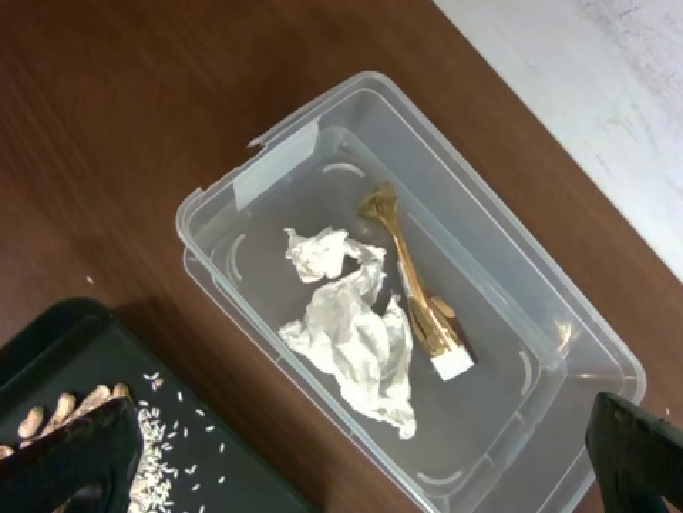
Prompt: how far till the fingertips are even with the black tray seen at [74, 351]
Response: Close to 0.199 metres.

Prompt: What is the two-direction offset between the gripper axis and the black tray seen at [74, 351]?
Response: In the gripper's frame, pointing the fingers straight at the black tray seen at [74, 351] calls for a shift of 0.215 metres to the left and 0.136 metres down.

